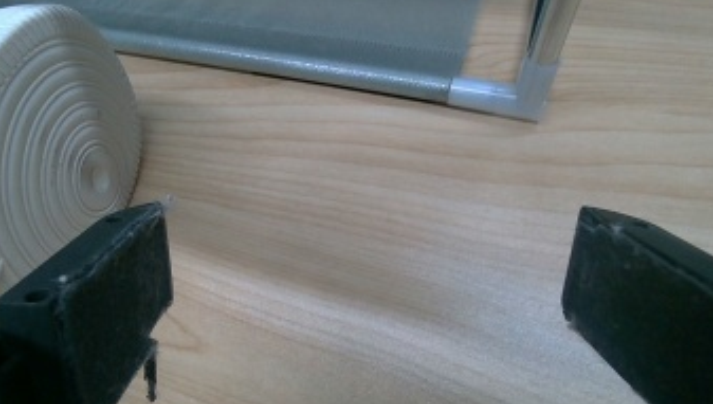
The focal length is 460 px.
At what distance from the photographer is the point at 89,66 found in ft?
0.468

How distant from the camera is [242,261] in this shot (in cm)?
15.4

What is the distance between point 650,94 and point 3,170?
22.1cm

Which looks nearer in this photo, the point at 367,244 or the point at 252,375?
the point at 252,375

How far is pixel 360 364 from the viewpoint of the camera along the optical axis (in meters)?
0.133

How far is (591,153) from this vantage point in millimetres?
172

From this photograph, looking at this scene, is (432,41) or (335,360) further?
(432,41)

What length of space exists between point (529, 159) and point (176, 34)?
172mm

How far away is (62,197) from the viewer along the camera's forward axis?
0.437ft

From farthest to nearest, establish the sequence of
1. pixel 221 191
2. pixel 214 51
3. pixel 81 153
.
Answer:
1. pixel 214 51
2. pixel 221 191
3. pixel 81 153

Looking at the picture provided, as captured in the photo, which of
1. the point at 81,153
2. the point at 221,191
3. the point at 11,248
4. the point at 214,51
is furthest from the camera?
the point at 214,51

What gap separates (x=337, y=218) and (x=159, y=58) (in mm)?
129

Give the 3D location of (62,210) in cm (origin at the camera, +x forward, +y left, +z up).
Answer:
(13.3, 8.9, -0.3)

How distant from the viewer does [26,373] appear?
59mm

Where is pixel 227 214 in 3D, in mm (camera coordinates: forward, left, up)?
(165, 47, -5)

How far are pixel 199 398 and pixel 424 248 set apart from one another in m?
0.083

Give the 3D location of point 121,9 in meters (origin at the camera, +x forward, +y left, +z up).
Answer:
(0.241, 0.127, 0.104)

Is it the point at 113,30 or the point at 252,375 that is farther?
the point at 113,30

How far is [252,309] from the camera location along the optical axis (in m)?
0.144

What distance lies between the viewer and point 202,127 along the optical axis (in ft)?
0.625

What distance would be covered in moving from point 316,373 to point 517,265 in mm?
71

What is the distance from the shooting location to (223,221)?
0.164 meters

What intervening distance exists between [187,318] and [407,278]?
7.1cm
